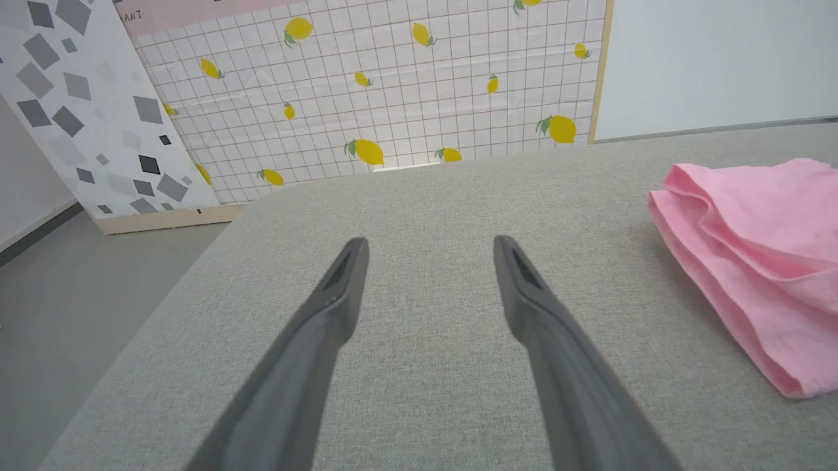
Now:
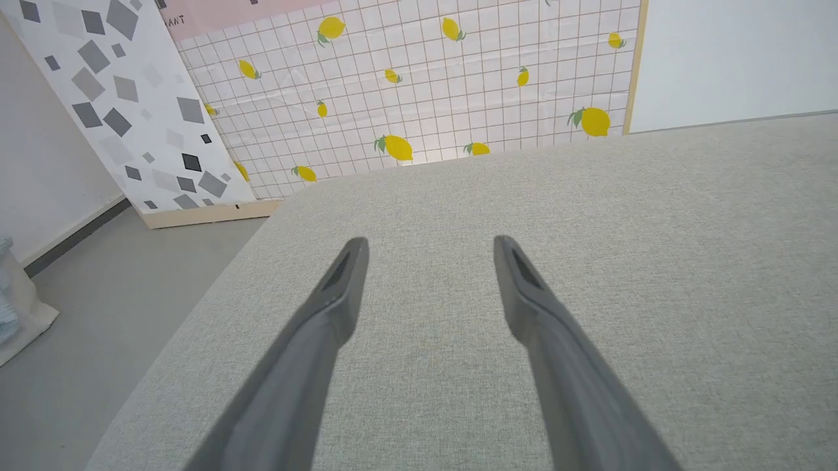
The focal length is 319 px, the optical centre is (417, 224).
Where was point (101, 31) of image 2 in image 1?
[49, 24]
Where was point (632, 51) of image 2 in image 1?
[597, 61]
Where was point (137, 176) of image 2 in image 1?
[90, 179]
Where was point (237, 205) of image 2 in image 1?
[199, 210]
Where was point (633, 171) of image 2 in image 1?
[594, 181]
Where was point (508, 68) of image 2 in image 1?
[478, 75]
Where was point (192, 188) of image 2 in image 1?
[150, 192]
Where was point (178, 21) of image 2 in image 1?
[135, 16]
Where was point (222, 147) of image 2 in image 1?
[183, 149]
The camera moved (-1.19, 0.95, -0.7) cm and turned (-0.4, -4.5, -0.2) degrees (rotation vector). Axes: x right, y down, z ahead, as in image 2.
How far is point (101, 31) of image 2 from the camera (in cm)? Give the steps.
Match in image 1: (49, 24)
Lens distortion: too large to triangulate
Estimated depth ≈ 86.9 cm
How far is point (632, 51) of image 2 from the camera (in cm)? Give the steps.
Match in image 1: (597, 61)
Lens distortion: small
Corrected for the turn = (597, 61) rotated by (0.4, 4.5, 0.2) degrees = (633, 51)
Parallax in x = 633 - 632 = 1 px, too small to triangulate
Estimated depth ≈ 81.5 cm
